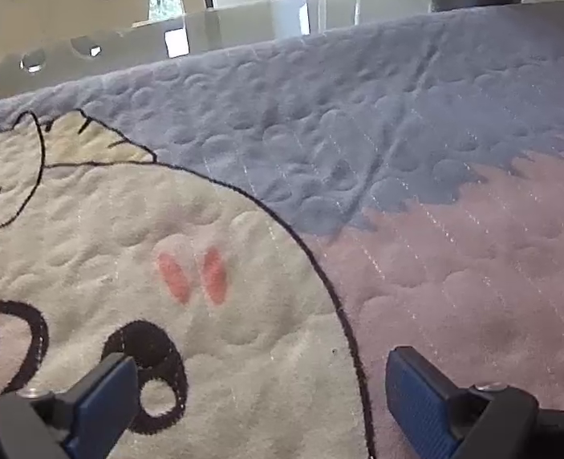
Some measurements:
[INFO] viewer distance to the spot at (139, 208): 254 mm
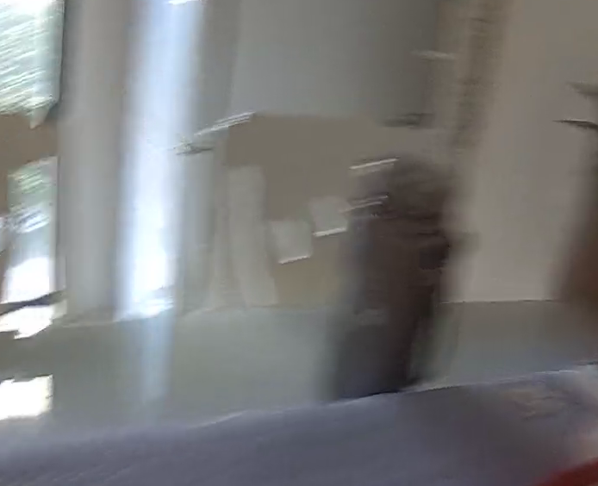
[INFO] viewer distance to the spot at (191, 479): 337 mm
